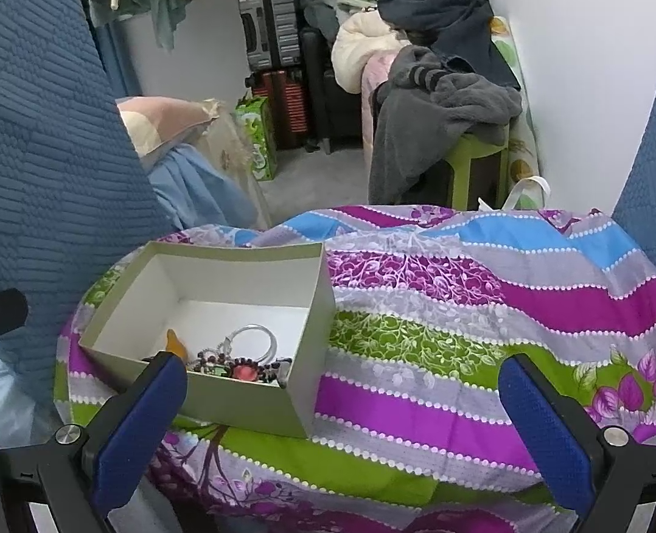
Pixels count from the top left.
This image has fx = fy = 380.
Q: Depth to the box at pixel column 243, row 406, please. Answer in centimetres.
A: That's 31.6 cm.
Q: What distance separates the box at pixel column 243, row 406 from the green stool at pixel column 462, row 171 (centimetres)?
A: Estimated: 73.8 cm.
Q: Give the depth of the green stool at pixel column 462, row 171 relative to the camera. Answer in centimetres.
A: Approximately 83.1 cm.
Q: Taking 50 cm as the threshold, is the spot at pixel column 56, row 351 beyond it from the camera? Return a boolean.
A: false
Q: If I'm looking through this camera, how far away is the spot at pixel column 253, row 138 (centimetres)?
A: I'd say 150.2 cm.
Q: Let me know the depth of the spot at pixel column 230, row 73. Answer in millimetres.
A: That's 2098 mm.
